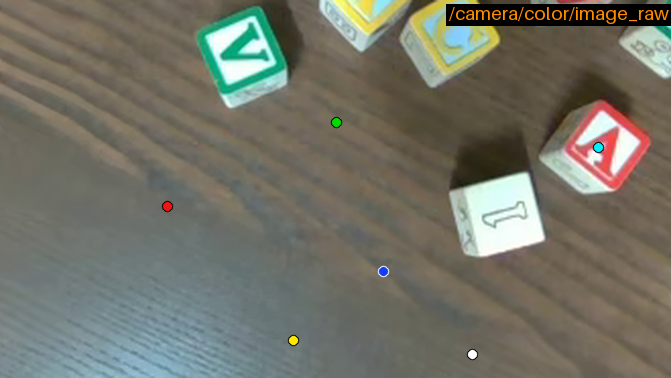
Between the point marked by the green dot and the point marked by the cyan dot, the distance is 115 mm.
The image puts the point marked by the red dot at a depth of 300 mm.
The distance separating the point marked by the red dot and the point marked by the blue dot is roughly 103 mm.
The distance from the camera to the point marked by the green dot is 306 mm.
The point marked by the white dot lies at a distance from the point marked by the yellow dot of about 82 mm.
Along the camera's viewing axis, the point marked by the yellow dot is 300 mm out.
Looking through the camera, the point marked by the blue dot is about 304 mm away.
